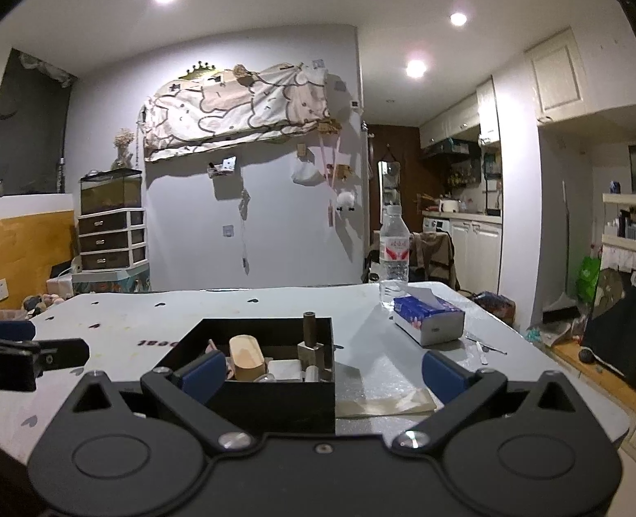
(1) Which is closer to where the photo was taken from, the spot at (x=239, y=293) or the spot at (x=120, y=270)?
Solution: the spot at (x=239, y=293)
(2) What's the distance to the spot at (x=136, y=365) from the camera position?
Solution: 0.41 meters
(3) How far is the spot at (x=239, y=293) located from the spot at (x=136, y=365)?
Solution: 0.42 meters
